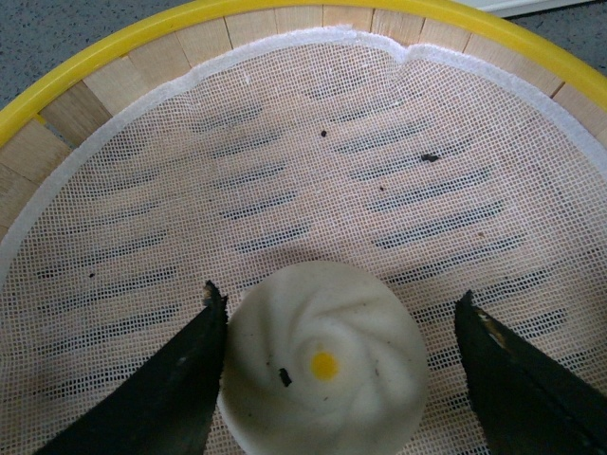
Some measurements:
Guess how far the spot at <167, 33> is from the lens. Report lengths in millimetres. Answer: 124 millimetres
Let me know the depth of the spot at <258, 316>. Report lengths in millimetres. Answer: 93 millimetres
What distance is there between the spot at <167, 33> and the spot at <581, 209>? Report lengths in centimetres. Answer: 15 centimetres
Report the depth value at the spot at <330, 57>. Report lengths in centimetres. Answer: 14 centimetres
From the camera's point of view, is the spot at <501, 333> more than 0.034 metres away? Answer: yes
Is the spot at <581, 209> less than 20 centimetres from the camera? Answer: yes
